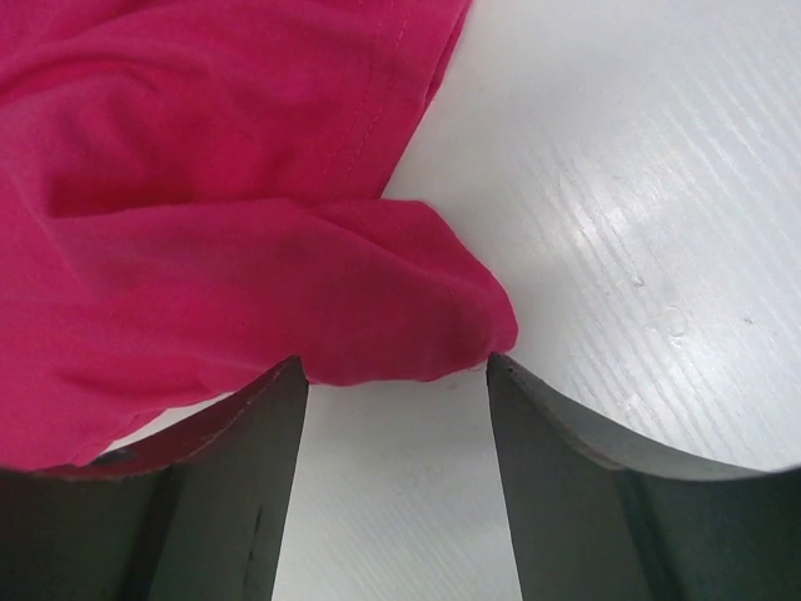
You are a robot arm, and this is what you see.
In this image, how far are the gripper's fingertips from the magenta cloth located at (202, 150)? Round it. Reply in plain English. Estimated at 10 centimeters.
